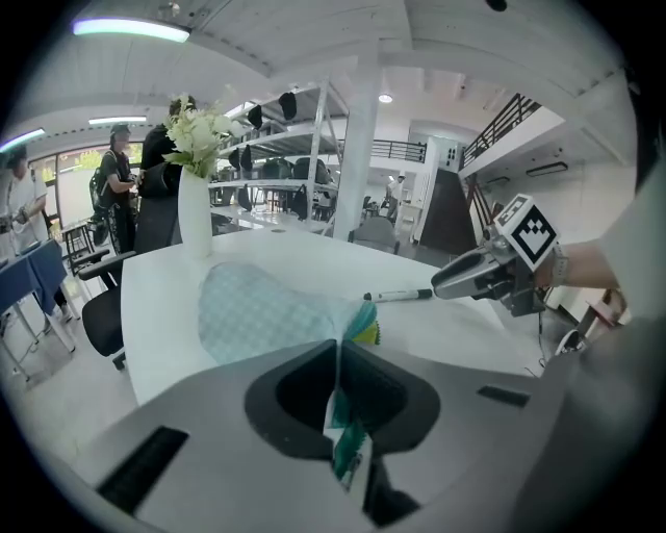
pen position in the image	(401,295)
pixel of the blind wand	can't see any blind wand
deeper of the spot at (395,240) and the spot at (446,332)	the spot at (395,240)
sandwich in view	no
